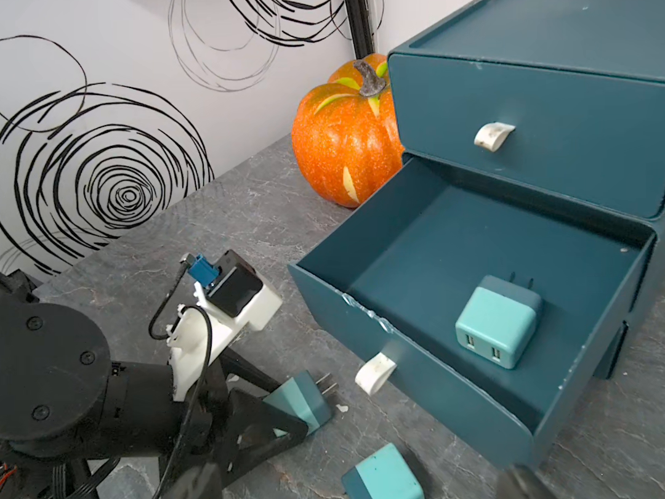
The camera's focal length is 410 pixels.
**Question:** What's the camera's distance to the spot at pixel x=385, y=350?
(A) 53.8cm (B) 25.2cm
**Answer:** (B)

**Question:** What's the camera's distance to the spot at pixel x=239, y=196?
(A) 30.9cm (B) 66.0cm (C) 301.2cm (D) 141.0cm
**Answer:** (B)

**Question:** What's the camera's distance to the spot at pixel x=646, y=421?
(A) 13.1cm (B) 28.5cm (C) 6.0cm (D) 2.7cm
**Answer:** (B)

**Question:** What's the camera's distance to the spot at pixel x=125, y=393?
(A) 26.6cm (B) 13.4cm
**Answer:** (A)

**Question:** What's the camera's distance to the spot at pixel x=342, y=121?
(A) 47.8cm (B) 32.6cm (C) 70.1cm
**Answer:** (A)

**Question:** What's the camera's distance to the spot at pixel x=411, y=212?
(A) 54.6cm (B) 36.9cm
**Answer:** (B)

